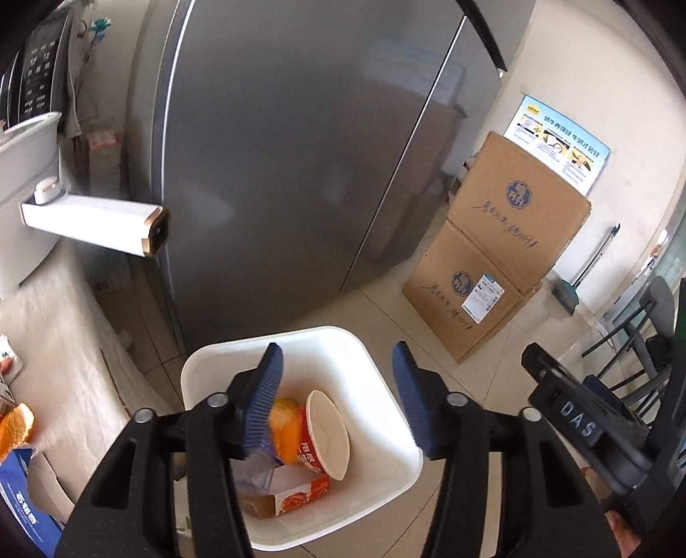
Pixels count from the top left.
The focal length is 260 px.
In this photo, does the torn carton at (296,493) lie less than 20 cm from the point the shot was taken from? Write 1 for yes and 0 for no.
0
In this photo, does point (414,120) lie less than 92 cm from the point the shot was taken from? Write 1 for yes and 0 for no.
1
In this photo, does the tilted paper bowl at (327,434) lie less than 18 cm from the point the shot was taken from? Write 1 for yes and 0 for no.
0
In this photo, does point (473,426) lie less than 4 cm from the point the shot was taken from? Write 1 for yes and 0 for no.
0
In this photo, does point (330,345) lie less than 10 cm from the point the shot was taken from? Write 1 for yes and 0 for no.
0
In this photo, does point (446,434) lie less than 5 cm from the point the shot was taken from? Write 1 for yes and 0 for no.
0
